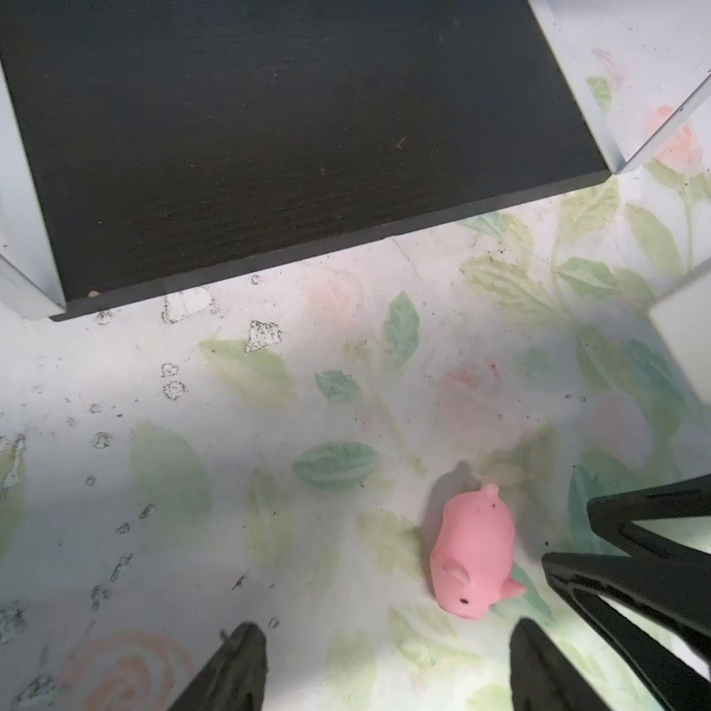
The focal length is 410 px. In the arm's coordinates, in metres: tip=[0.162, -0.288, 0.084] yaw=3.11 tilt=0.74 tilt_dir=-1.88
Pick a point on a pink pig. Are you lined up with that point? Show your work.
Pink pig: pixel (471, 562)
Spot straight below the gripper: (340, 573)
Error right in the image ≈ 0.047 m
Error up in the image ≈ 0.004 m
Image right, in the arm's axes = (cos(yaw), sin(yaw)) = (cos(3.11), sin(3.11)) = (-1.000, 0.032)
Image up, in the arm's axes = (-sin(yaw), cos(yaw)) = (-0.032, -1.000)
Move = error right · image right + error up · image up = 0.047 · (-1.000, 0.032) + 0.004 · (-0.032, -1.000) = (-0.047, -0.002) m
Target = tip + move = (0.162, -0.288) + (-0.047, -0.002) = (0.115, -0.290) m
Distance to move = √((-0.047)² + (-0.002)²) = 0.047 m
Lined up (within 0.02 m)? 0.047 ≥ 0.02, so no
